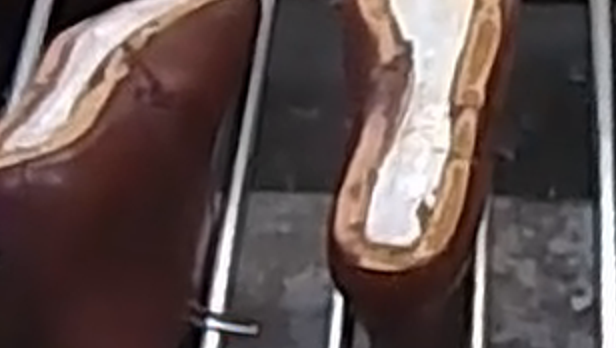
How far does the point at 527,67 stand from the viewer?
92.6 centimetres

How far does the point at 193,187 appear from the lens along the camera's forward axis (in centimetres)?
67.7

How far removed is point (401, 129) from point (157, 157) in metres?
0.106

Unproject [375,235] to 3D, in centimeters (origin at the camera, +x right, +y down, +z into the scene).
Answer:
(2.8, 2.5, 62.3)

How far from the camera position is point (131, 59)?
0.682m

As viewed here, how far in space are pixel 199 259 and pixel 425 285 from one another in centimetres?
11.1

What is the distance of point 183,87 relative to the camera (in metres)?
0.689

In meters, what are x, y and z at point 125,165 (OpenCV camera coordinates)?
(-0.077, -0.004, 0.638)

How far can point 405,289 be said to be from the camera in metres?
0.640

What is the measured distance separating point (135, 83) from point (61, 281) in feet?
0.324

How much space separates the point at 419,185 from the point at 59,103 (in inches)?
6.27

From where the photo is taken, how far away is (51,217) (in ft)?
2.017

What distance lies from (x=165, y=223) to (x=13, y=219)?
71mm

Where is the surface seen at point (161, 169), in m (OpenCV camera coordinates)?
(-0.063, -0.002, 0.655)

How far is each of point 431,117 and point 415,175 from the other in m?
0.032

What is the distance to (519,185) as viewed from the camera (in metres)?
0.896

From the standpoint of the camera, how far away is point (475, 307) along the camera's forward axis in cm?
65.1

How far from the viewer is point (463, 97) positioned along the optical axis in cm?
65.4
